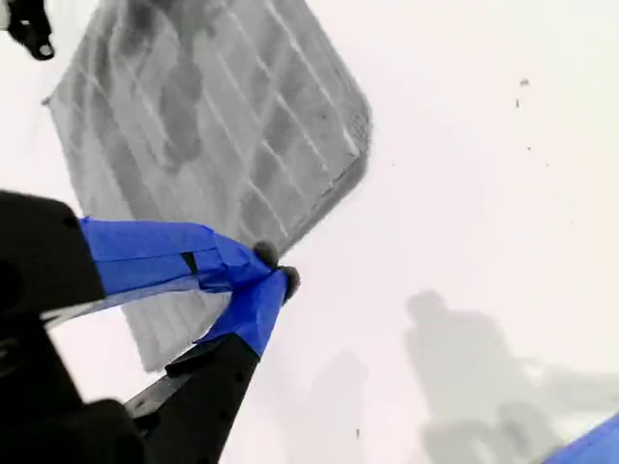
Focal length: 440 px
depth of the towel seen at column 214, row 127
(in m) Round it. Roughly 0.30 metres.
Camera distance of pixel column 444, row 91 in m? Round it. That's 0.21 metres.
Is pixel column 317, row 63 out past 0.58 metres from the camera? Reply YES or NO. NO
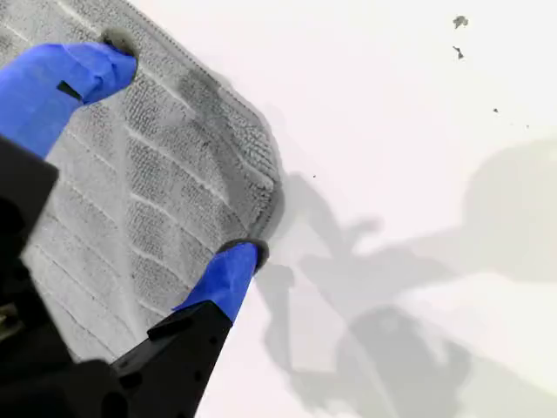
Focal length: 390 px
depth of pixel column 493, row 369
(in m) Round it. Roughly 0.15 metres.
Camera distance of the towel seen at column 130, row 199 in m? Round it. That's 0.19 metres.
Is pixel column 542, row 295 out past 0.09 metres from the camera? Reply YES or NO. YES
